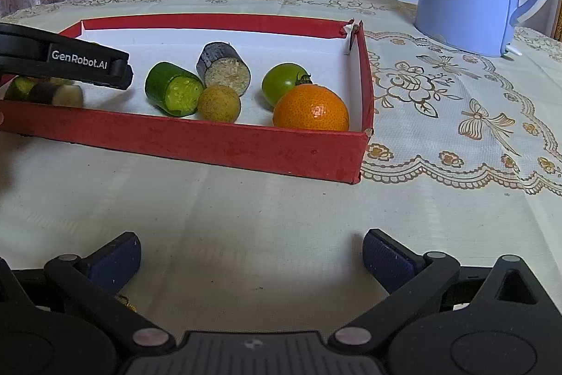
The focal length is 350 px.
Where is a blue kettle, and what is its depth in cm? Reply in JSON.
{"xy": [469, 7], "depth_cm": 36.1}
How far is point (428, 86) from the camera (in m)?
0.291
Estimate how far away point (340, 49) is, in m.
0.323
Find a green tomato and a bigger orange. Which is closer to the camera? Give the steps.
Green tomato: pixel (279, 80), depth ≈ 23.4 cm
Bigger orange: pixel (307, 104), depth ≈ 18.2 cm
Depths: 18.2 < 23.4
Closer to the camera: bigger orange
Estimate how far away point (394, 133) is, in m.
0.231
